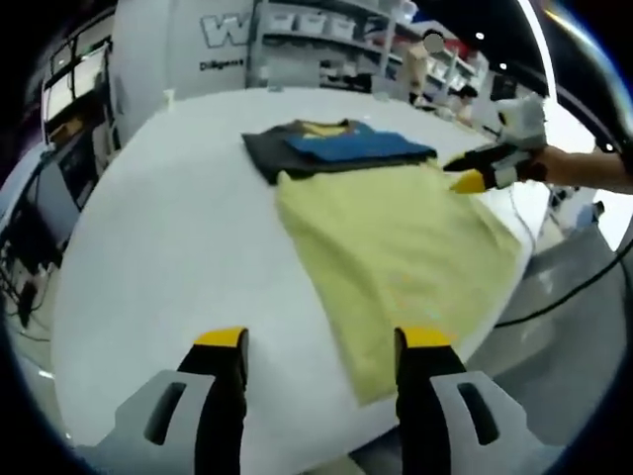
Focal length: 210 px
Looking through the camera, the spot at (330, 320) is about 6 inches away.
Between the spot at (433, 283) and the spot at (300, 332), the object deeper in the scene is the spot at (433, 283).
distance from the spot at (433, 283) to the spot at (330, 320) is roughly 4 inches
Out of the spot at (397, 151) and the spot at (456, 217), the one further from the camera is the spot at (397, 151).
The estimated distance from the spot at (284, 135) to the spot at (397, 151) is 8 inches.
Taking the spot at (238, 211) as the reference, the spot at (284, 135) is farther away by 5 inches.
The 3D distance between the spot at (300, 332) and the spot at (456, 217) comes to 10 inches.
